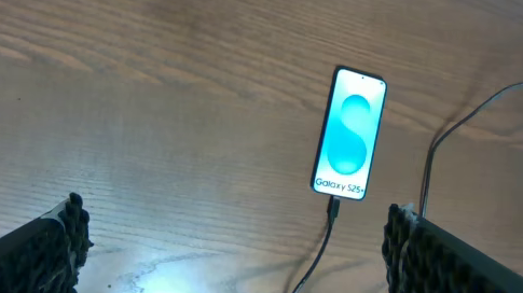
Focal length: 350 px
What direction, left or right, puts the gripper in line with the phone near (340, 176)? -> right
Tell me the along-axis distance from the gripper's tips to the phone near (340, 176). Give it in inches. -> 11.2
